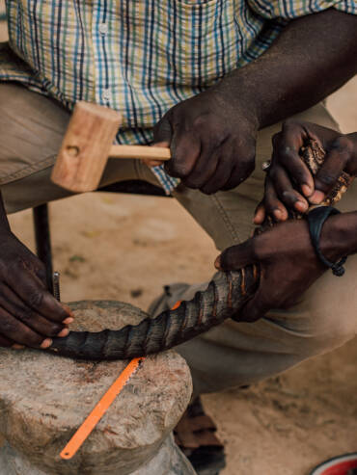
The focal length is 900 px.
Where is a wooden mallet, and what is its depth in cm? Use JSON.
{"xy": [94, 147], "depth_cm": 116.9}
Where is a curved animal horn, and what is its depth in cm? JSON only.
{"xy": [188, 311], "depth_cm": 132.8}
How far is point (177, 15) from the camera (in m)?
1.508
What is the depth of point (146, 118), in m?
1.588
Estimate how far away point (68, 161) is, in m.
1.169
